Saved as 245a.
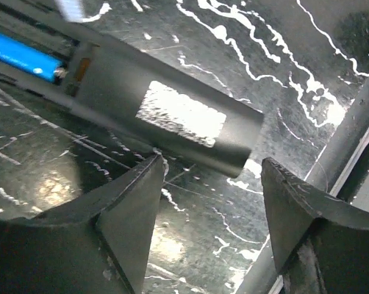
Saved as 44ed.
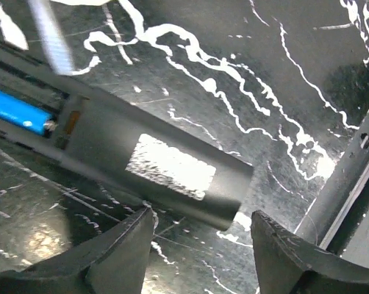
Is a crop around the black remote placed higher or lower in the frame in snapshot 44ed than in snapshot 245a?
lower
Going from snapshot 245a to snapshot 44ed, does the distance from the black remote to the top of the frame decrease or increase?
increase
